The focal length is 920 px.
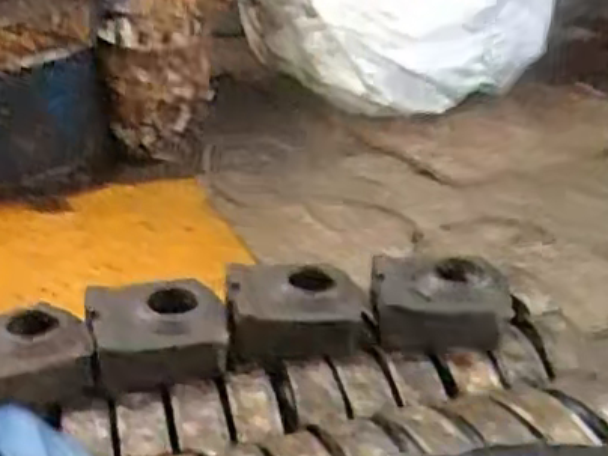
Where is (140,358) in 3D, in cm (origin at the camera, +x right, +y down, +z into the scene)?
(-23.0, 18.5, 129.0)

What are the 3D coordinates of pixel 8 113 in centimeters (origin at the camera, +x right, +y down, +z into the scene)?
(-84.7, -32.8, 258.8)

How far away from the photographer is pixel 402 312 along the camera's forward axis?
137.6 centimetres

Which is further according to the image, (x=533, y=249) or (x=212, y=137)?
(x=212, y=137)

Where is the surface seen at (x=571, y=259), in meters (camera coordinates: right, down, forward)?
(0.592, 0.070, 2.109)

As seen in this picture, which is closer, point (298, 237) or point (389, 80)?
point (298, 237)

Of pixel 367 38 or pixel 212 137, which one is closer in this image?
pixel 212 137

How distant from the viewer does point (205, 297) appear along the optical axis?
1.357 meters

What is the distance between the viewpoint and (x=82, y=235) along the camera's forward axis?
2219 millimetres

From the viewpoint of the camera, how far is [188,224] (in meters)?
2.204

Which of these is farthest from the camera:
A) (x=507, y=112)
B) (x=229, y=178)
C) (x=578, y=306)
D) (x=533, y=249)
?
(x=507, y=112)

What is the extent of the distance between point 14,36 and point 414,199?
44.39 inches

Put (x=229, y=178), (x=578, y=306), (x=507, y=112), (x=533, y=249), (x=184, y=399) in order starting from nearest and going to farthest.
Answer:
1. (x=184, y=399)
2. (x=578, y=306)
3. (x=533, y=249)
4. (x=229, y=178)
5. (x=507, y=112)

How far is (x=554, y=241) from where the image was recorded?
7.081 ft

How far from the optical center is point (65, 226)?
2252mm

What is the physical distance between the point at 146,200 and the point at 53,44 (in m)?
0.537

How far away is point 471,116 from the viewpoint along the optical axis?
8.842 ft

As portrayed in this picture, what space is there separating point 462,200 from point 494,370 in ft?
3.475

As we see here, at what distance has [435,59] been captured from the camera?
9.397 feet

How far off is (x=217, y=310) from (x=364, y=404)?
10.25 inches

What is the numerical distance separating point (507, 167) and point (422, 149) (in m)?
0.255

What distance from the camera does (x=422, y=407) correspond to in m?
1.231

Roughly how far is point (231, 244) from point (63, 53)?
842 mm
